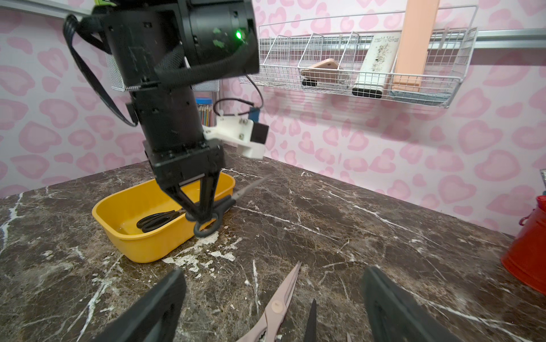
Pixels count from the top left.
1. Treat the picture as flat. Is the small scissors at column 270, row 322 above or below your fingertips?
below
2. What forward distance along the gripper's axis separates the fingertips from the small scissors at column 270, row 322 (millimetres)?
75mm
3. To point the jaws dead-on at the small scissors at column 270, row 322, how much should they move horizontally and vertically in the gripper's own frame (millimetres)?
2mm to the left; 181mm down
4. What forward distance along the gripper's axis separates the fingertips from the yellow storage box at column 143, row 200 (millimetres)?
279mm
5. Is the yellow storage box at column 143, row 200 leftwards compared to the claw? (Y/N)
Y
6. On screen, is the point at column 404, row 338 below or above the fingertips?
below
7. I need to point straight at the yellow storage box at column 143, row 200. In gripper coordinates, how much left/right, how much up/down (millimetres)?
280mm to the left; 148mm down
